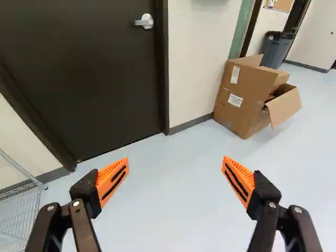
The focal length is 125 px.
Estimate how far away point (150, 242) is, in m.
0.72
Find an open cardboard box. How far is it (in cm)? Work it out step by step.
Position in the image: (243, 97)
Endpoints: (223, 75), (284, 121)
Apparent size = sqrt((284 - 223)**2 + (121 - 75)**2) = 76 px
Physical size ~ 72.5 cm
Depth = focal length * physical size / apparent size = 125 * 72.5 / 76 = 119.2 cm
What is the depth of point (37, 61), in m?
0.69
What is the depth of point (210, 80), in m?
1.28
